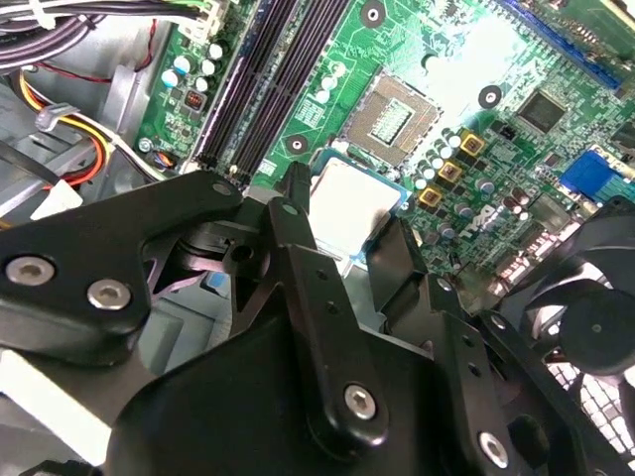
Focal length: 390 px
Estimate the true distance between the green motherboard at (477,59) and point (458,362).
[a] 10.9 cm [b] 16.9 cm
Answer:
b
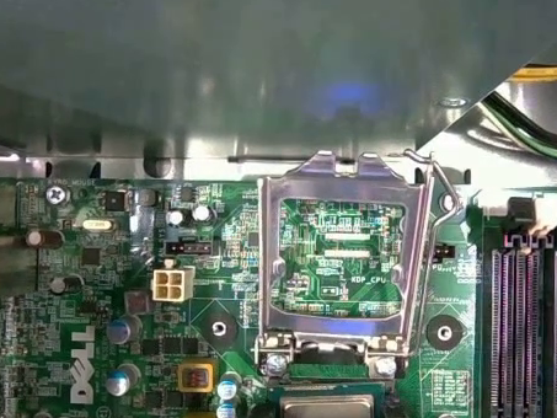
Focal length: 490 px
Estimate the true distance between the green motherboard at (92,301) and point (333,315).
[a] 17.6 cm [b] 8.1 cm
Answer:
b
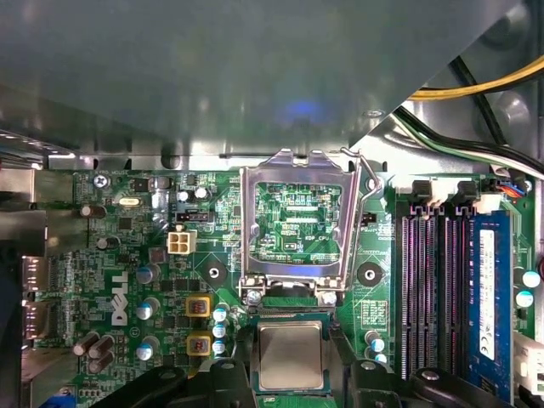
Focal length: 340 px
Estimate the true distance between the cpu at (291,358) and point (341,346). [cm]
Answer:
3.0 cm
